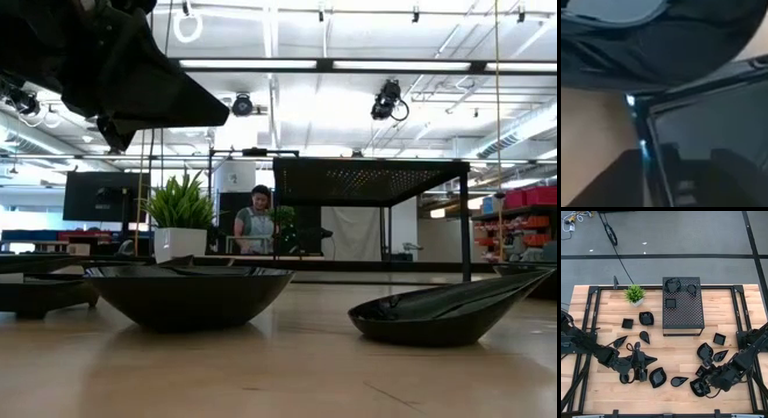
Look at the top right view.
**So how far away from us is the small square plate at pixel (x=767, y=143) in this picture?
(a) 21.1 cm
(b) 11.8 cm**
(b) 11.8 cm

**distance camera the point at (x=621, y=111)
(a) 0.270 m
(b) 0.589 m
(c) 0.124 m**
(c) 0.124 m

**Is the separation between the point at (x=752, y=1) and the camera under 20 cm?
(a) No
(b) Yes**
(b) Yes

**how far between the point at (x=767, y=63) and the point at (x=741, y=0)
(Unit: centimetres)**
1.9 cm

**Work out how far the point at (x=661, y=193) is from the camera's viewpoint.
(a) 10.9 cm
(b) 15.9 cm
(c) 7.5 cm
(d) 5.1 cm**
(a) 10.9 cm

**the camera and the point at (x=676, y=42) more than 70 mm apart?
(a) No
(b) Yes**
(b) Yes

